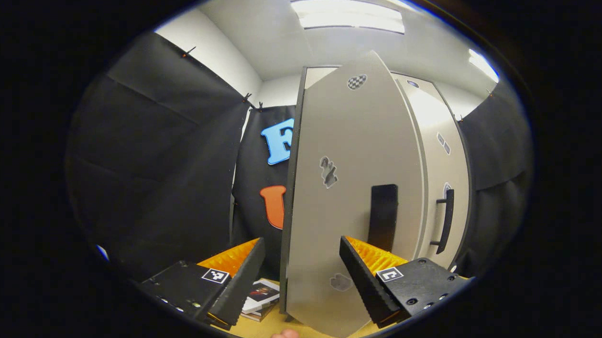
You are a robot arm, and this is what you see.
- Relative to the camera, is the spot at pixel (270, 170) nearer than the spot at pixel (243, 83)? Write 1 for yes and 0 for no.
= 1
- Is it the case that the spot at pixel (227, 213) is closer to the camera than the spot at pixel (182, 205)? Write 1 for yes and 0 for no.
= 0
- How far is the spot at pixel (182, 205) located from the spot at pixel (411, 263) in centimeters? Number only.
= 85.0
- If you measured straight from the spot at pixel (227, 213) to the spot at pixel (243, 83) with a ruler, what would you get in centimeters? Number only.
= 173.5
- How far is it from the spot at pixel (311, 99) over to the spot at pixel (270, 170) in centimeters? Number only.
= 68.9
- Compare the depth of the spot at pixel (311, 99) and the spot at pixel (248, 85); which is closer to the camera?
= spot at pixel (311, 99)
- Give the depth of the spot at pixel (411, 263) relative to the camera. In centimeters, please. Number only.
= 6.3
